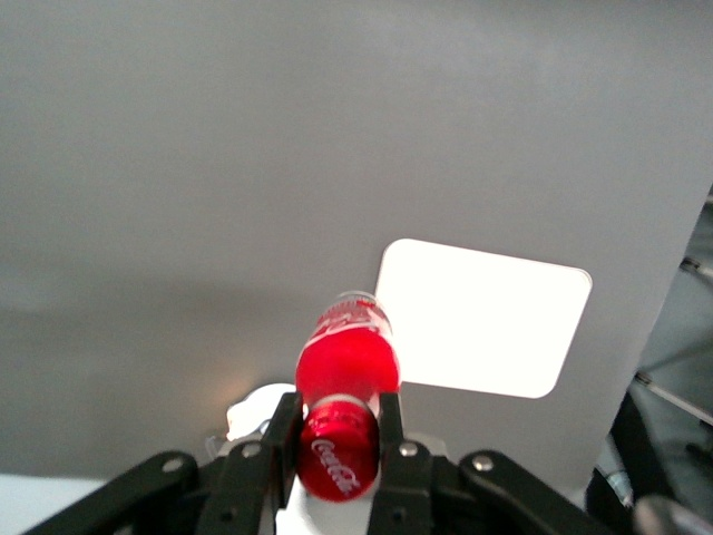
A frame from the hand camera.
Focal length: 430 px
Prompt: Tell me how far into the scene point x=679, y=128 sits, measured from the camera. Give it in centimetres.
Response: ~69.2 centimetres

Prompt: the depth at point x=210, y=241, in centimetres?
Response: ~69.8 centimetres

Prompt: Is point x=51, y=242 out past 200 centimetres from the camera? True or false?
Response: false

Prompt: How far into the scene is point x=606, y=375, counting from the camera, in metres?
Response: ~0.826 metres

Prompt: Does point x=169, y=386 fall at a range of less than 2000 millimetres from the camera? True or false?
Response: true

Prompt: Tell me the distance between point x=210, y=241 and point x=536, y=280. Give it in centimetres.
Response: ~56.1 centimetres

